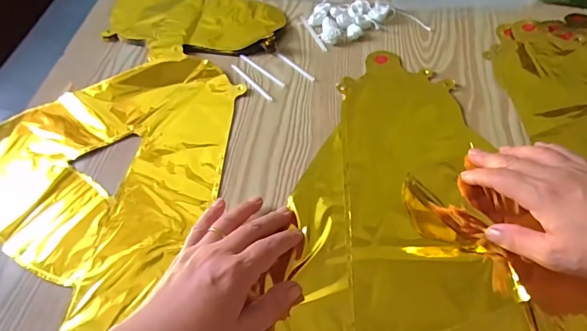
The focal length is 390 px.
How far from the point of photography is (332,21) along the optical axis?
51.8 cm

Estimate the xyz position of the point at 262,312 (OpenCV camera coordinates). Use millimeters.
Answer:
(-23, 108, 288)

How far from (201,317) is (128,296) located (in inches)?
3.97

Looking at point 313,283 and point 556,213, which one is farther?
point 313,283

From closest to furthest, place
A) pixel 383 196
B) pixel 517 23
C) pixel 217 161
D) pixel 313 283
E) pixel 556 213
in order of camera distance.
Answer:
pixel 556 213 → pixel 313 283 → pixel 383 196 → pixel 217 161 → pixel 517 23

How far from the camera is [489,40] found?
486 millimetres

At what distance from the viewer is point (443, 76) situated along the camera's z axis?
1.494ft

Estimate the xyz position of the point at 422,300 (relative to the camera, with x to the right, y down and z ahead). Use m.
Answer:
(0.099, 0.104, 0.301)

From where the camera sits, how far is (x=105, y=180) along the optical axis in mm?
402

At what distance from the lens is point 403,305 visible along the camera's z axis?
301 mm

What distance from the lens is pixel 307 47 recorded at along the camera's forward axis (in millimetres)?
507

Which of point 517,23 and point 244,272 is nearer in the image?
point 244,272

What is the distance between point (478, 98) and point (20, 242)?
48.6 centimetres

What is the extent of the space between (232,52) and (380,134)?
23.0cm

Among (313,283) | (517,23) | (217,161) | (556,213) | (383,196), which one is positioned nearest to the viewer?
(556,213)

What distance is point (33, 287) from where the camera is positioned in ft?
1.11

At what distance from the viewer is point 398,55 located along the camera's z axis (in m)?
0.48

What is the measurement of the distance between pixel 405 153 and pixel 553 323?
184 mm

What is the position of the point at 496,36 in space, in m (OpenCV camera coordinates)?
(0.254, -0.161, 0.488)

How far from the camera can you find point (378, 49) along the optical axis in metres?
0.49

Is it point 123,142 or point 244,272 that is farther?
point 123,142

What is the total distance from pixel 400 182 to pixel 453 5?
1.025ft

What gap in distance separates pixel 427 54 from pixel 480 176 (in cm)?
20.6
